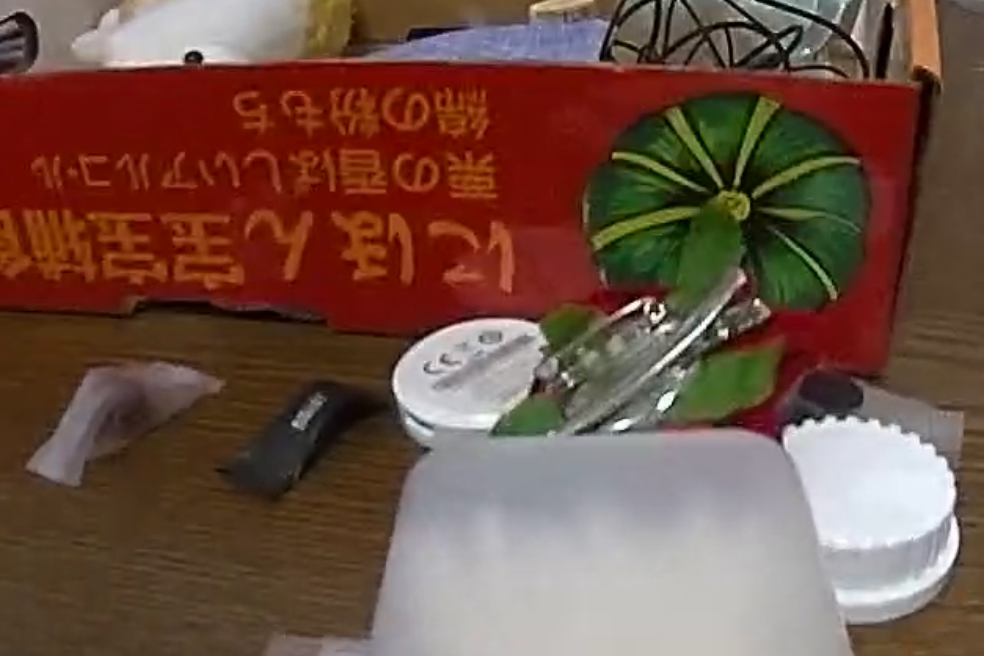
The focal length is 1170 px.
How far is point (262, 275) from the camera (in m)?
0.27
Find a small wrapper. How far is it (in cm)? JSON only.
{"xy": [120, 411], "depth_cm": 24.4}
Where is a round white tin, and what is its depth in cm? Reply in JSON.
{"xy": [465, 380], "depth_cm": 24.2}
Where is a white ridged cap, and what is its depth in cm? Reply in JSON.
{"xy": [873, 509], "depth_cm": 19.7}
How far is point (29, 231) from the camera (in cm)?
27.2
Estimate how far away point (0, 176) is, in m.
0.26
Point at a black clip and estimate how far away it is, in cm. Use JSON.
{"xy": [300, 427], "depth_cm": 23.6}
